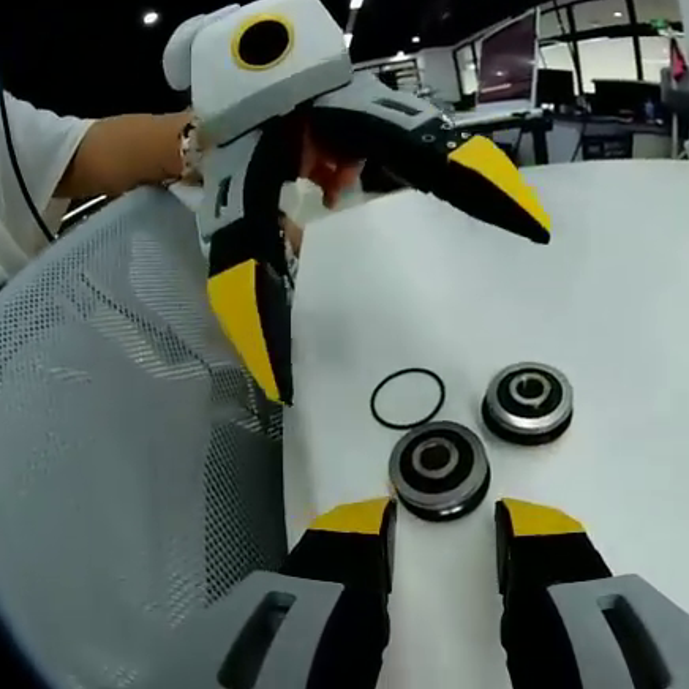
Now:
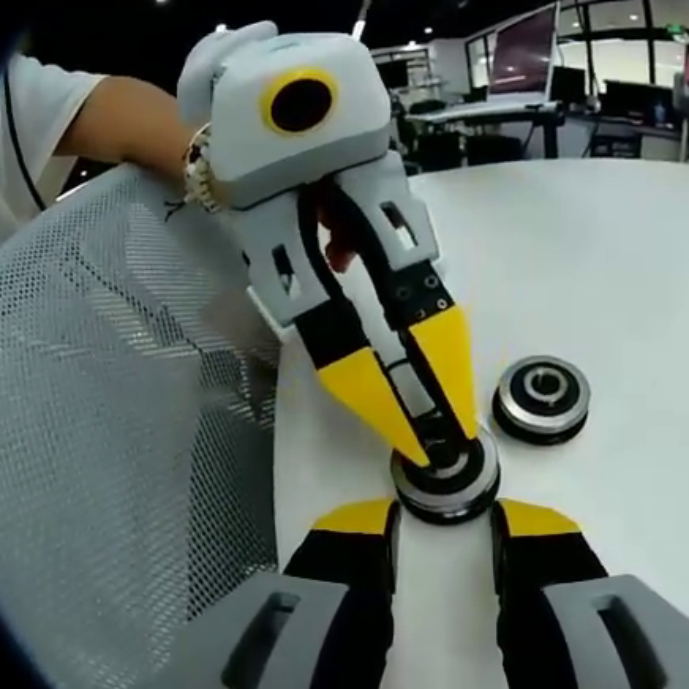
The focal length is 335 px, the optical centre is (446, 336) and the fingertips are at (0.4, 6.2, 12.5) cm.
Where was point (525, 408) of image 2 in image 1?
[511, 412]
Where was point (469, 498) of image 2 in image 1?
[461, 495]
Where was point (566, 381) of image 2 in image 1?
[549, 385]
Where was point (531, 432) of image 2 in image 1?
[518, 433]
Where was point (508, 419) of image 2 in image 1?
[496, 422]
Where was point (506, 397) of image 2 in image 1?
[494, 402]
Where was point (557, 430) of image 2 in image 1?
[542, 430]
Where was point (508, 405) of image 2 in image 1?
[495, 409]
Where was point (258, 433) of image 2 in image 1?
[268, 447]
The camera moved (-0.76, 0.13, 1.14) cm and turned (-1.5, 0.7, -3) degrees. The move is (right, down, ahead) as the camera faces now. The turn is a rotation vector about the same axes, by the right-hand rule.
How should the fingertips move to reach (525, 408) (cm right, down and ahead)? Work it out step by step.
Same point in image 1: (511, 412)
Lens distortion: small
With the camera's turn undone = (511, 412) rotated by (1.5, -0.7, 3) degrees = (503, 406)
Parallax in x = 503 - 525 = -22 px
Pixels from centre = 503 - 446 = 57 px
Depth = (focal length * move right - pixels from centre * move ahead) / parallax = (335 * (-0.76) - 57 * 1.14) / (-22) = (-254.6 - 64.98) / (-22) = -319.58 / (-22) = 14.5 cm
Right of the camera = (x - centre x) * depth / focal length = (525 - 446) * 14.5 / 335 = 3.4 cm
Down from the camera = (y - centre y) * depth / focal length = (408 - 336) * 14.5 / 335 = 3.1 cm
Offset = (right, down, depth) - fingertips = (3.4, 3.1, 14.5) - (0.4, 6.2, 12.5) = (3.0, -3.1, 2.0) cm
Would closing now pinch that exact spot? no
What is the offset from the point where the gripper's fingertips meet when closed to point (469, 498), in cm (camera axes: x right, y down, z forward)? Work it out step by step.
Same point in image 1: (461, 495)
Lens distortion: too large to triangulate
Estimated depth ≈ 11.1 cm
Right of the camera ≈ 0.8 cm
Down from the camera ≈ 5.9 cm
Offset = (right, down, depth) - fingertips = (0.8, 5.9, 11.1) - (0.4, 6.2, 12.5) = (0.4, -0.3, -1.4) cm
Would closing now pinch that exact spot? yes
